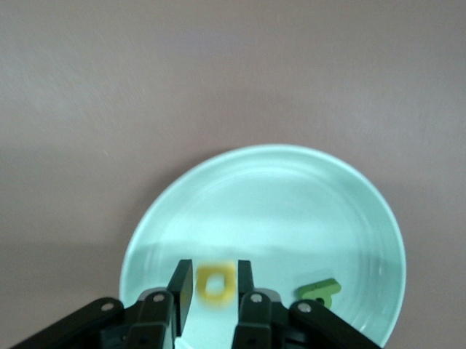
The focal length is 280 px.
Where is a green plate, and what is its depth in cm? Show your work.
Position in the image: (288, 209)
Endpoints: (144, 215), (404, 256)
Span in the image = √((404 − 144)² + (256 − 215)²) = 263 px
Actual span ≈ 18.1 cm
Distance from the camera = focal length × actual span / span in the image = 280 × 18.1 / 263 = 19.3 cm
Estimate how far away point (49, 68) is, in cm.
17.9
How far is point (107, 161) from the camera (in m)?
0.191
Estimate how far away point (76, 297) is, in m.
0.199
